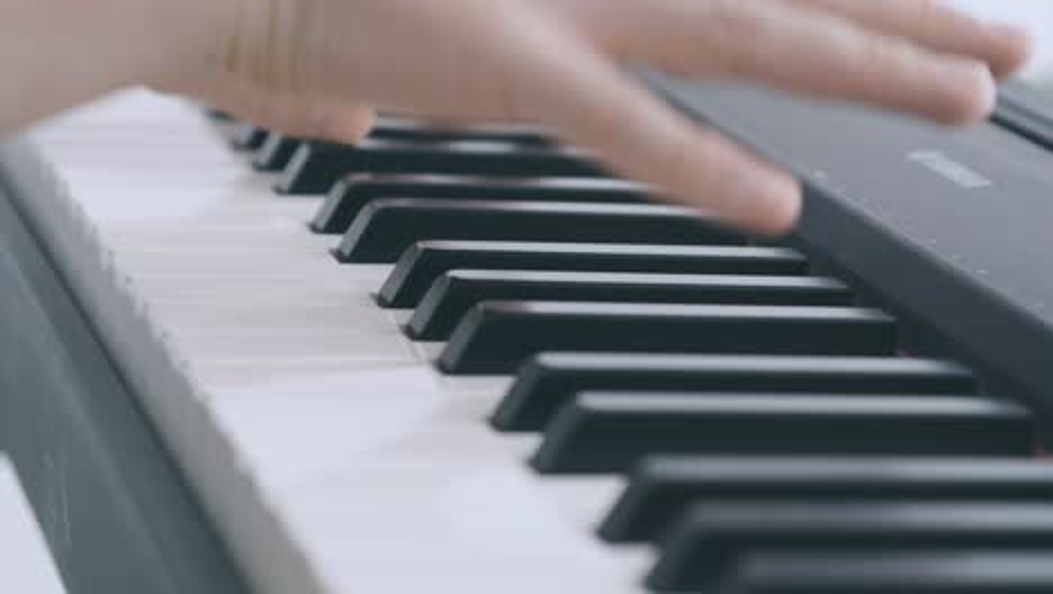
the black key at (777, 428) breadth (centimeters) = 0.9
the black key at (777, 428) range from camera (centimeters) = 54.2
